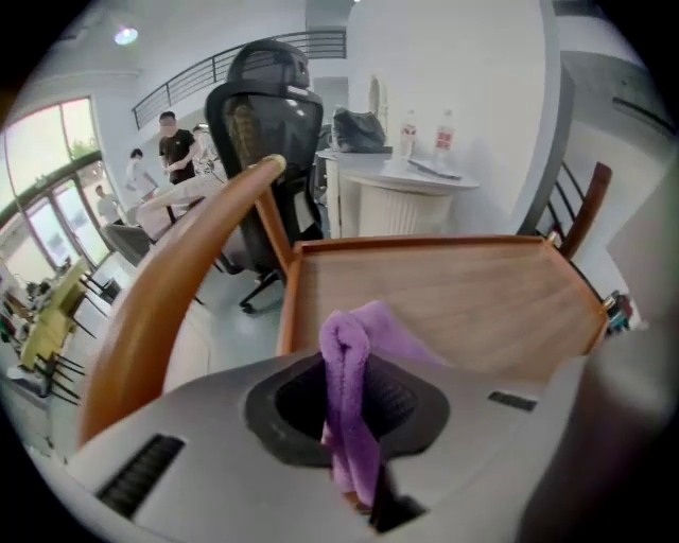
What's the z-distance of the spot at pixel (x=365, y=215) from the camera? Give it in inches. A rough figure will do. Tell me briefly.
Roughly 17 inches from the viewpoint.

What's the z-distance of the spot at pixel (x=295, y=308) from the camera? Give it in inches. A rough figure will do. Tell me briefly.
Roughly 6 inches from the viewpoint.

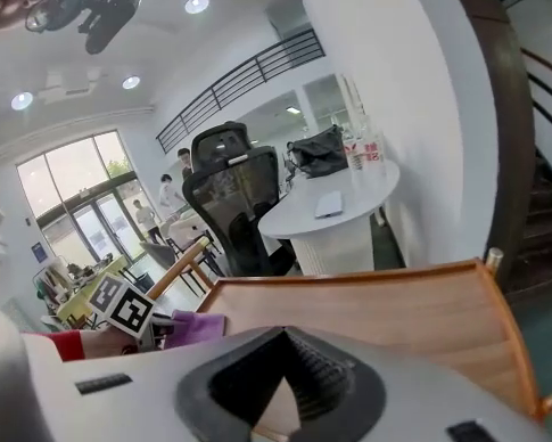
What's the z-distance of the cloth near (x=192, y=328) from the camera? Give it in inches. A rough figure will do. Tell me briefly.
Roughly 12 inches from the viewpoint.

What's the z-distance of the spot at pixel (x=291, y=89) from the camera? Give it in inches. A rough figure will do. Tell me briefly.
Roughly 122 inches from the viewpoint.

